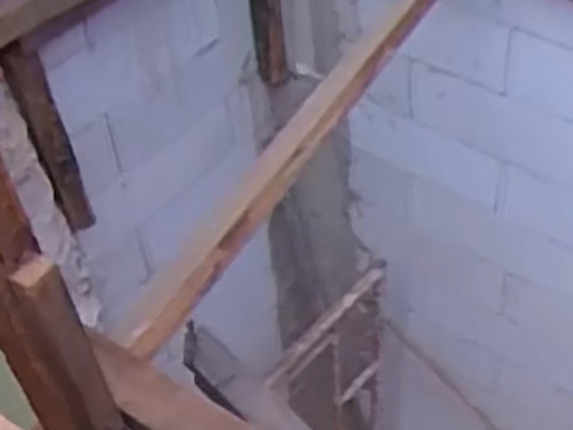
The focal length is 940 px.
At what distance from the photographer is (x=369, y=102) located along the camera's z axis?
2.819 metres

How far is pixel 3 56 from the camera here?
193.8cm

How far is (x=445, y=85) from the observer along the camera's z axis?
8.314 feet

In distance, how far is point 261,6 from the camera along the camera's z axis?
2.835 m

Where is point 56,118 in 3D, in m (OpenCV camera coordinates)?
(-0.523, -0.219, 2.251)

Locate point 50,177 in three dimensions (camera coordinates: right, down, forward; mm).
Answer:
(-558, -87, 2330)

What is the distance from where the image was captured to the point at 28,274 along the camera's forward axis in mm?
950

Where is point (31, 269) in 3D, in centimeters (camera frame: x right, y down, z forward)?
(-24.7, 5.5, 95.2)

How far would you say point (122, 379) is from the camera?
120.4 cm

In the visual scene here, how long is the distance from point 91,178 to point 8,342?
1.532 m

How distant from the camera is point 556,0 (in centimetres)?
205.9

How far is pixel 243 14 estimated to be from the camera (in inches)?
111.75

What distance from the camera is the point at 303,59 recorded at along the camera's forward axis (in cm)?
289.4
